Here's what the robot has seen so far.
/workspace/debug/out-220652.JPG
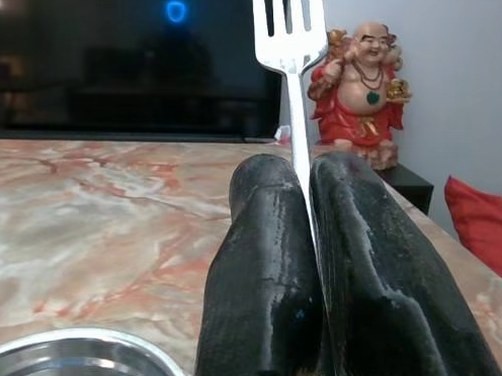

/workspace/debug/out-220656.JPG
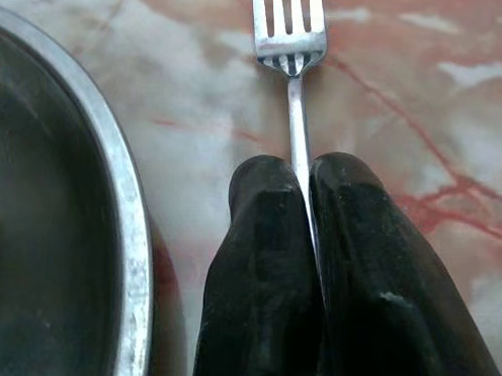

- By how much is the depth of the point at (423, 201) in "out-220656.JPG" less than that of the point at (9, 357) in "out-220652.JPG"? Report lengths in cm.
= 11.2
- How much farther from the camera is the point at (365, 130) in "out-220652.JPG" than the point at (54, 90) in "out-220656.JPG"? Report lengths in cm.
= 118.1
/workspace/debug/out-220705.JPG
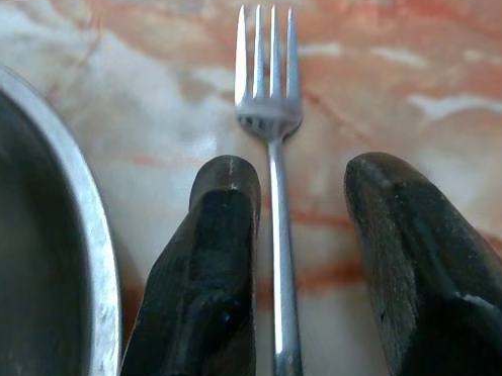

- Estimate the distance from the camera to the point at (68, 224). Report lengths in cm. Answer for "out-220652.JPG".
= 49.0
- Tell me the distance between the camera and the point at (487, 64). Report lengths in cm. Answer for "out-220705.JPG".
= 16.2
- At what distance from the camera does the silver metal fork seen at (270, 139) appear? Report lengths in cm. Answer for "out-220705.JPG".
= 13.0
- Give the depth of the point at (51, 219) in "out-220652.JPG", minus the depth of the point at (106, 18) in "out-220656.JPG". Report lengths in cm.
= 34.4
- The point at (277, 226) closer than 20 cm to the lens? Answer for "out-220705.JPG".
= yes
